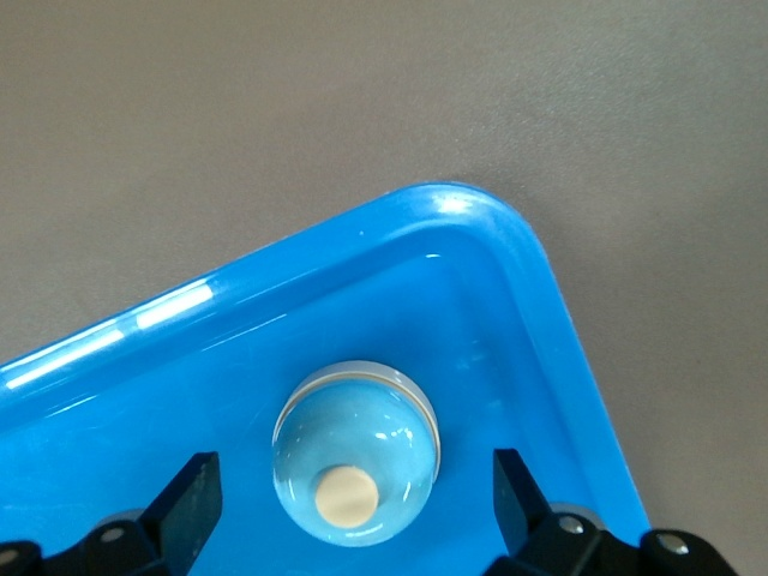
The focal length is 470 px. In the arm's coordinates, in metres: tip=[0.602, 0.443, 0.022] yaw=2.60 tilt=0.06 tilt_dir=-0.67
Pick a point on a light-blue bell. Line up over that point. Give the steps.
Light-blue bell: at (357, 450)
Going straight down, the gripper lands at: (356, 458)
Gap right in the picture ≈ 0.002 m
Gap up in the picture ≈ 0.010 m
Picture right, in the arm's axes = (cos(yaw), sin(yaw)) = (cos(2.60), sin(2.60)) = (-0.857, 0.516)
Picture up, in the arm's axes = (-sin(yaw), cos(yaw)) = (-0.516, -0.857)
Move = gap right × picture right + gap up × picture up = 0.002 × (-0.857, 0.516) + 0.010 × (-0.516, -0.857) = (-0.007, -0.008) m
Target = tip + move = (0.602, 0.443) + (-0.007, -0.008) = (0.595, 0.435) m
Length of the move = √((-0.007)² + (-0.008)²) = 0.011 m
Lined up before moving (within 0.02 m)? 0.011 < 0.02, so yes
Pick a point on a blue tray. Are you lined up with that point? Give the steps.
Blue tray: at (361, 240)
Going straight down, the gripper lands at: (356, 458)
Gap right in the picture ≈ 0.004 m
Gap up in the picture ≈ 0.077 m
Picture right, in the arm's axes = (cos(yaw), sin(yaw)) = (cos(2.60), sin(2.60)) = (-0.857, 0.516)
Picture up, in the arm's axes = (-sin(yaw), cos(yaw)) = (-0.516, -0.857)
Move = gap right × picture right + gap up × picture up = 0.004 × (-0.857, 0.516) + 0.077 × (-0.516, -0.857) = (-0.043, -0.064) m
Target = tip + move = (0.602, 0.443) + (-0.043, -0.064) = (0.559, 0.379) m
Length of the move = √((-0.043)² + (-0.064)²) = 0.077 m
Lined up (within 0.02 m)? 0.077 ≥ 0.02, so no
